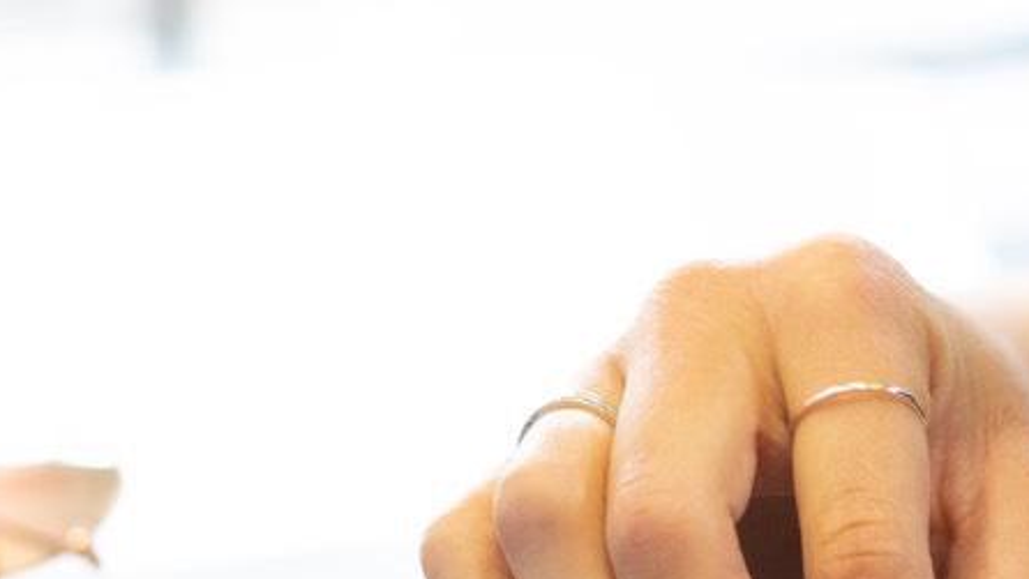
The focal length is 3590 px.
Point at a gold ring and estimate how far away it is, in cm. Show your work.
Location: (852, 390)
Endpoints: (790, 416), (912, 393)
Apparent size = √((912 - 790)² + (416 - 393)²) = 124 px
Actual size ≈ 1.9 cm
Depth = focal length × actual size / apparent size = 3590 × 1.9 / 124 = 55.0 cm
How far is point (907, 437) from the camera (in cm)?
54.3
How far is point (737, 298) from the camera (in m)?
0.571
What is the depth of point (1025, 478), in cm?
56.4
